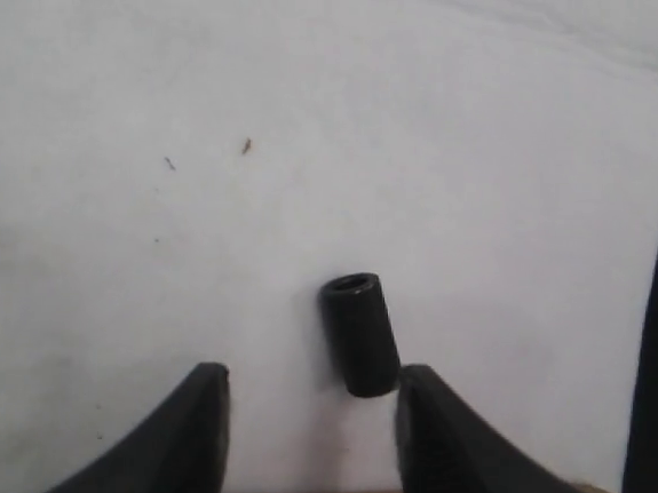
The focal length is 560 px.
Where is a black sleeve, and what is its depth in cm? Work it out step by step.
Position in the image: (359, 334)
Endpoints: (344, 275), (373, 396)
Apparent size = √((373 - 344)² + (396 - 275)²) = 124 px
Physical size ≈ 3.8 cm
Distance = focal length × physical size / apparent size = 560 × 3.8 / 124 = 17.2 cm
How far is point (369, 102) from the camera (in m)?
0.179
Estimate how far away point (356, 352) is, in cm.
16.9
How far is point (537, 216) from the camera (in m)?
0.214
